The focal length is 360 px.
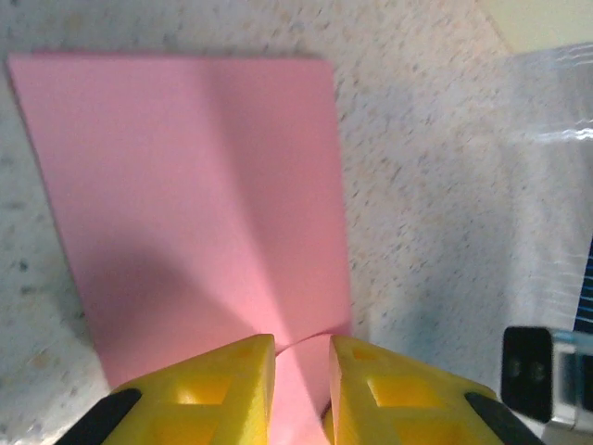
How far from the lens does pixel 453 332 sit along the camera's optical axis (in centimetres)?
24.8

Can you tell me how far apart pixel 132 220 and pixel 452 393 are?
0.084 meters

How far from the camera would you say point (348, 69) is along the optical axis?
14.6cm

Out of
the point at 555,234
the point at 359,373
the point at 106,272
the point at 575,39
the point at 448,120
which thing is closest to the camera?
the point at 359,373

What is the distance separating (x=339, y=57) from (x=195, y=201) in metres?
0.083

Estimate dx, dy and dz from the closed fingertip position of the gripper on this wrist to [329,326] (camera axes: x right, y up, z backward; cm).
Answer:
(1.3, -1.1, -6.3)

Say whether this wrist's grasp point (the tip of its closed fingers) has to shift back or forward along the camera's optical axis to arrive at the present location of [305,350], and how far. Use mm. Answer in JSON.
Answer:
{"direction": "forward", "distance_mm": 54}

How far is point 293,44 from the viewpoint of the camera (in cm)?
12.5

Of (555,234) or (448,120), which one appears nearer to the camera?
(448,120)

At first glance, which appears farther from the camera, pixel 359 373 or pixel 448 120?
pixel 448 120

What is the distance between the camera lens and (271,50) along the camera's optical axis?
0.119 m

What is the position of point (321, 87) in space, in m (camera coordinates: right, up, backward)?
(0.010, 0.051, -0.137)

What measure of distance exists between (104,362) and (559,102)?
1.475 feet

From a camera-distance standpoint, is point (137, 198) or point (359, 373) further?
point (137, 198)

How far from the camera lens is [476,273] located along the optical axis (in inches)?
10.40

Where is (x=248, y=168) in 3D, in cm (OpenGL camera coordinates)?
(-1.6, 1.8, -11.9)

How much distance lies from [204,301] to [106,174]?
0.047 metres

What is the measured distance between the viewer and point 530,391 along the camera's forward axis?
0.171 meters

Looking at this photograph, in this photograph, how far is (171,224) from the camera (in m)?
0.103

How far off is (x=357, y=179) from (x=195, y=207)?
0.077 metres

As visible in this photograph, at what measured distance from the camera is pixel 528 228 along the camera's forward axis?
13.51 inches

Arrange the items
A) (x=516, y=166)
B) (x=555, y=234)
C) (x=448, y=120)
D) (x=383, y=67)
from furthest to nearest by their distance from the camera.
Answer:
(x=555, y=234) → (x=516, y=166) → (x=448, y=120) → (x=383, y=67)

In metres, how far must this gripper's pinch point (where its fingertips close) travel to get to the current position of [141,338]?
0.045

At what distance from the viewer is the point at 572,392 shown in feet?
0.494

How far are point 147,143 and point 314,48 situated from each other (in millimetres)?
73

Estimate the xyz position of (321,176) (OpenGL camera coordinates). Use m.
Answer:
(0.010, 0.018, -0.142)

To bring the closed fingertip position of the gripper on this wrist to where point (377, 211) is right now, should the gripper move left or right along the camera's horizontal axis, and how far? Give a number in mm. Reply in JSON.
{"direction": "right", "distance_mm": 37}
